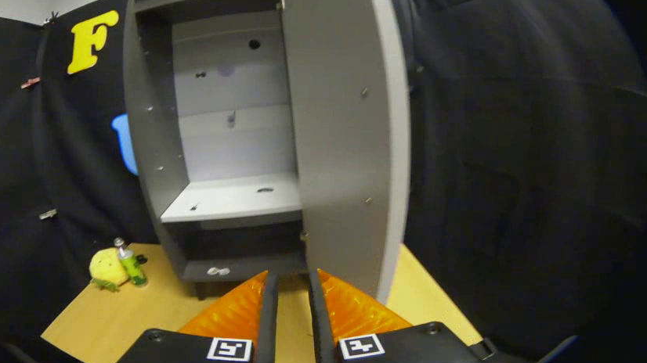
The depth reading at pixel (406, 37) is 91.7 centimetres.
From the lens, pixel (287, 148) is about 73.1 centimetres away.
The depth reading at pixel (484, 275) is 86.9 centimetres.
